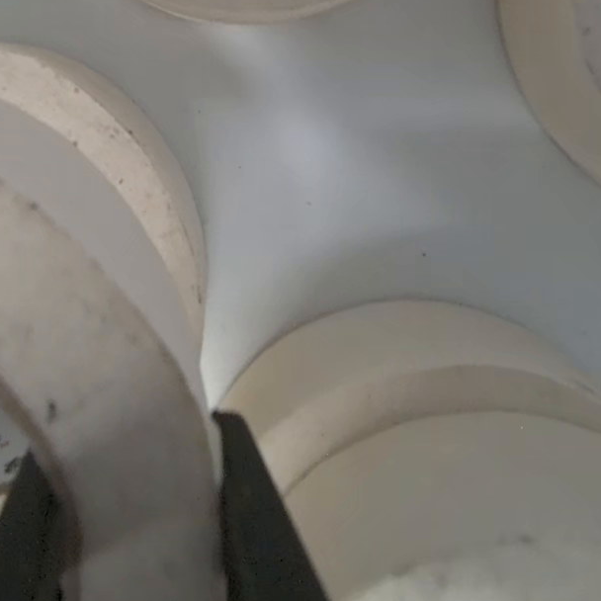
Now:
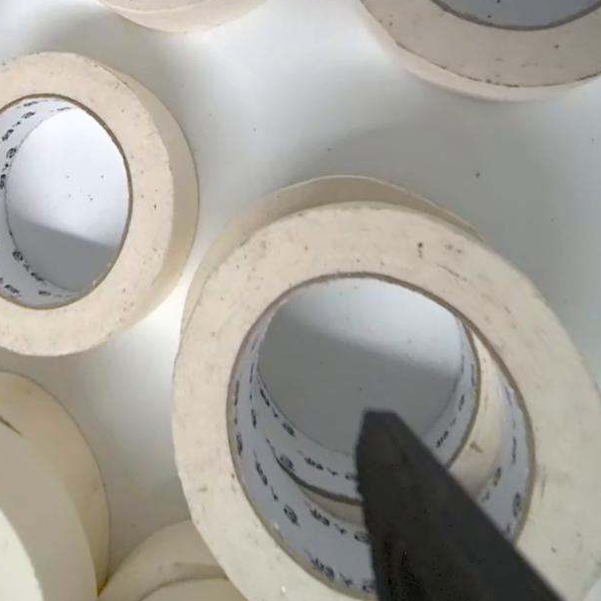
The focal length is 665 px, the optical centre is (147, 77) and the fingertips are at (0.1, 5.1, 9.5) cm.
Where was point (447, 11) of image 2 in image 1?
out of view
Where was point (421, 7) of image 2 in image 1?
out of view
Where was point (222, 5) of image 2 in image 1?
[314, 11]
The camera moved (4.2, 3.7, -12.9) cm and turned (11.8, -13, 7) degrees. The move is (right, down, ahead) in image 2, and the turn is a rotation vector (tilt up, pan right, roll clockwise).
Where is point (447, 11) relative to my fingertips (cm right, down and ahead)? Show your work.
Same point in image 1: out of view, so can't triangulate
Depth by eye ≈ 23.0 cm
Right of the camera ≈ 10.4 cm
Down from the camera ≈ -2.1 cm
Offset = (right, down, depth) − fingertips = (10.4, -2.1, 23.0) − (0.1, 5.1, 9.5) = (10.3, -7.2, 13.5) cm
Between the fingers? no
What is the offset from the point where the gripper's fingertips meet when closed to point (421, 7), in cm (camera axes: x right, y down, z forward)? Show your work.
Same point in image 1: out of view, so can't triangulate
Depth by eye ≈ 23.2 cm
Right of the camera = (x − centre x) × depth / focal length = (421 − 147) × 23.2 / 665 = 9.6 cm
Down from the camera = (y − centre y) × depth / focal length = (7 − 77) × 23.2 / 665 = -2.4 cm
Offset = (right, down, depth) − fingertips = (9.6, -2.4, 23.2) − (0.1, 5.1, 9.5) = (9.5, -7.5, 13.7) cm
Between the fingers? no
